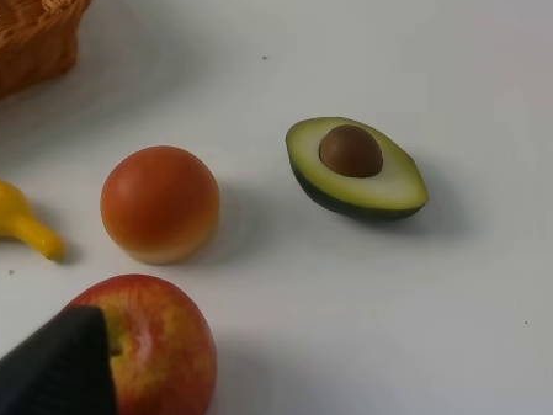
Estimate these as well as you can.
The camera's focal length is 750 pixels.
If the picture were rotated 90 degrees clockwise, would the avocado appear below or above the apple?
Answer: below
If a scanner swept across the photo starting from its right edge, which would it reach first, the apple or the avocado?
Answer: the avocado
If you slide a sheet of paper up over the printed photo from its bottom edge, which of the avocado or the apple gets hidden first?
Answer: the apple
